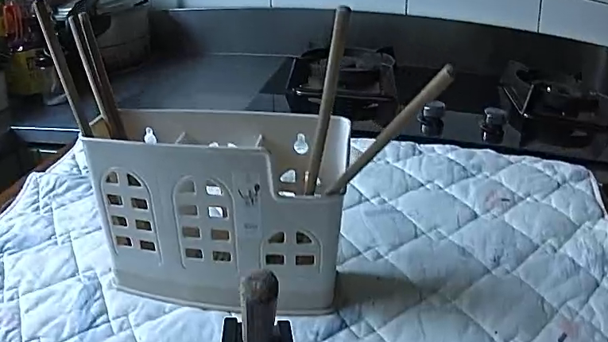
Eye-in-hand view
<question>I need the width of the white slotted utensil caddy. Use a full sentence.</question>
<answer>To fit around the white slotted utensil caddy, the fingers should spread 18.3 cm.</answer>
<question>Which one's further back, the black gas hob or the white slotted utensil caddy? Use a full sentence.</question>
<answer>Between the black gas hob and the white slotted utensil caddy, the object deeper in the scene is the black gas hob.</answer>
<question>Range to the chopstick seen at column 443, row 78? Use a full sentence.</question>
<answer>In this image, the depth of the chopstick seen at column 443, row 78 is roughly 24.9 cm.</answer>
